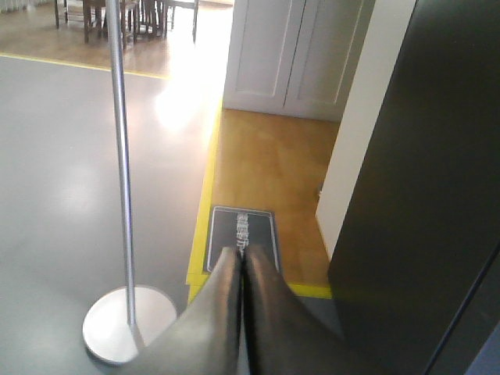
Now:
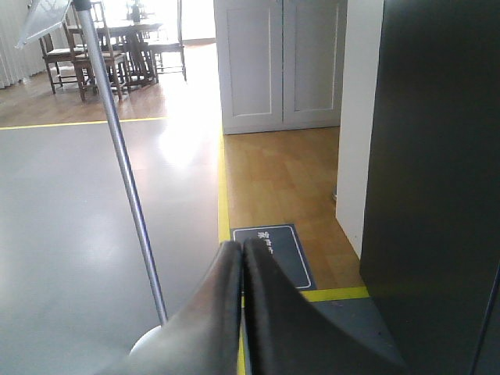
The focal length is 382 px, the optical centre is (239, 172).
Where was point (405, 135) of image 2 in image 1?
[403, 154]
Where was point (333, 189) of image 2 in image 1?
[319, 185]
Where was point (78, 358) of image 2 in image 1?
[38, 304]
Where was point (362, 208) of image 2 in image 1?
[344, 212]
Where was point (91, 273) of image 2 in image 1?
[64, 223]
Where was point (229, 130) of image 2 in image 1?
[228, 104]
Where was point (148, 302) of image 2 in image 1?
[116, 262]
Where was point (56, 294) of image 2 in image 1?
[26, 237]
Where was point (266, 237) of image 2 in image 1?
[245, 219]
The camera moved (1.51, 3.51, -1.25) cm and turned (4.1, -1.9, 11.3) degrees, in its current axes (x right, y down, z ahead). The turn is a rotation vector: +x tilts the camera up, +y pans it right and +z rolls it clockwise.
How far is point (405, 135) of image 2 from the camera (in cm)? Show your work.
In image 1: (403, 154)
Lens distortion: small
With the camera's turn undone = (403, 154) rotated by (-4.1, 1.9, -11.3) degrees = (413, 148)
Disparity in y = 148 − 135 = 13 px
Pixels from centre = 148 − 172 = -24 px
Depth = (focal length × move down − pixels from centre × move ahead) / disparity = (382 × 3.51 − (-24) × (-1.25)) / 13 = (1340.82 − 30) / 13 = 1310.82 / 13 = 100.8 cm
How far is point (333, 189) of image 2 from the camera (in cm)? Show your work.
In image 1: (319, 185)
Lens distortion: small
With the camera's turn undone = (319, 185) rotated by (-4.1, 1.9, -11.3) degrees = (336, 195)
Disparity in y = 195 − 189 = 6 px, too small to triangulate
Depth ≈ 208.1 cm
